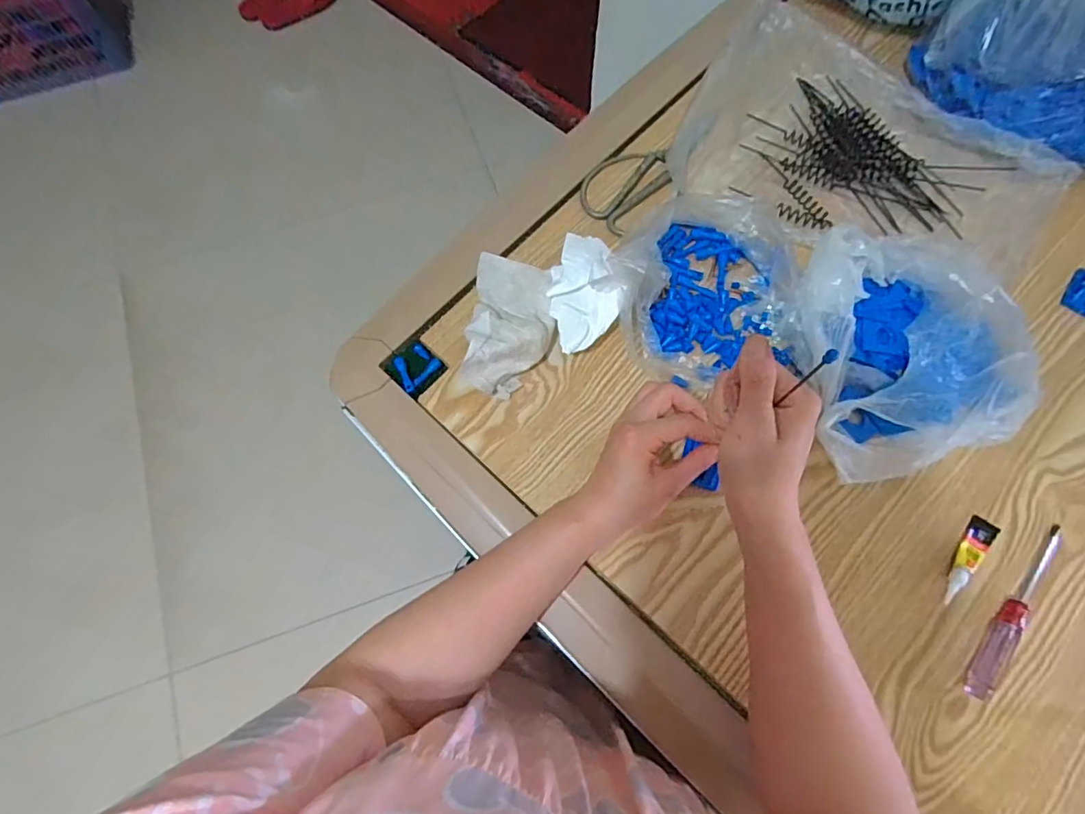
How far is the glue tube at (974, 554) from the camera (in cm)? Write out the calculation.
Edge pixels: (990, 522), (943, 603)
Real size ≈ 7.2 cm
Apparent size = √((990 − 943)² + (603 − 522)²) = 94 px
Focal length ≈ 550 px
Depth = focal length × real size / apparent size = 550 × 7.2 / 94 = 42.1 cm
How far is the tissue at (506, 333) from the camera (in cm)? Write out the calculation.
Edge pixels: (522, 262), (496, 396)
Real size ≈ 11.6 cm
Apparent size = √((522 − 496)² + (396 − 262)²) = 136 px
Depth = focal length × real size / apparent size = 550 × 11.6 / 136 = 46.9 cm
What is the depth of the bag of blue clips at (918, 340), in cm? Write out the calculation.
Edge pixels: (853, 228), (853, 484)
Real size ≈ 20.9 cm
Apparent size = 484 − 228 = 256 px
Depth = focal length × real size / apparent size = 550 × 20.9 / 256 = 44.9 cm
